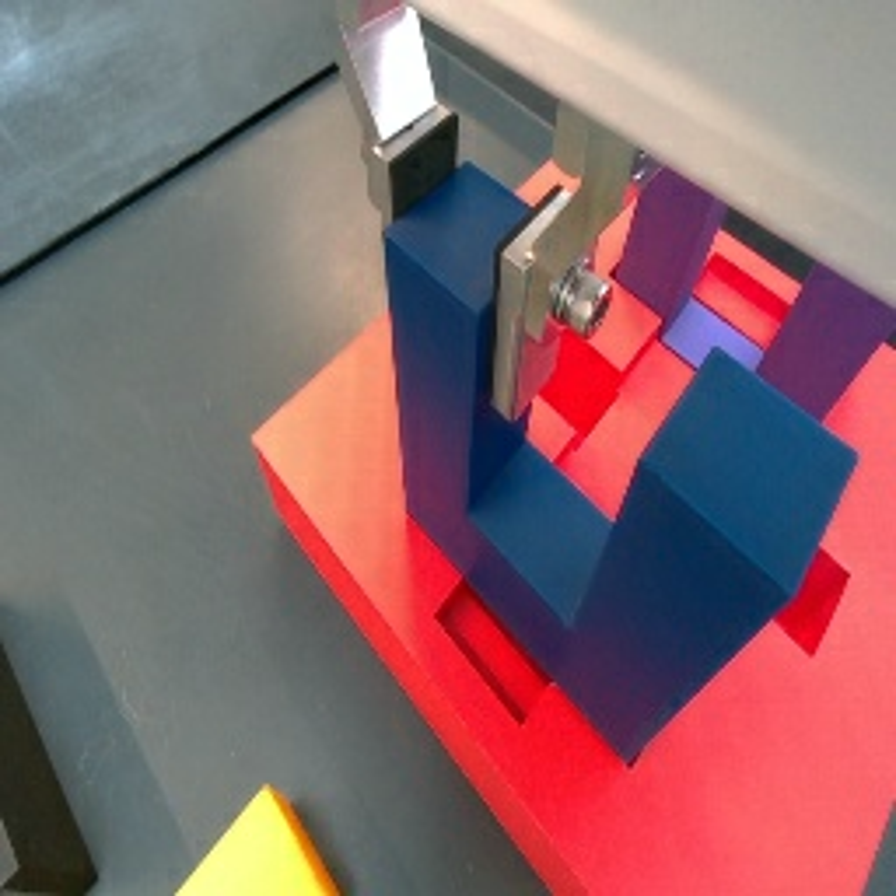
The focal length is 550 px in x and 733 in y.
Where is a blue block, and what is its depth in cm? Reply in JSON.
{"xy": [726, 512], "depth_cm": 10.4}
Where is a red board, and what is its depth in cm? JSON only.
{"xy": [778, 775], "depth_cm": 17.3}
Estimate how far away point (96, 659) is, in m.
0.240
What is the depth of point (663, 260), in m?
0.242
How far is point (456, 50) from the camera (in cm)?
45.2
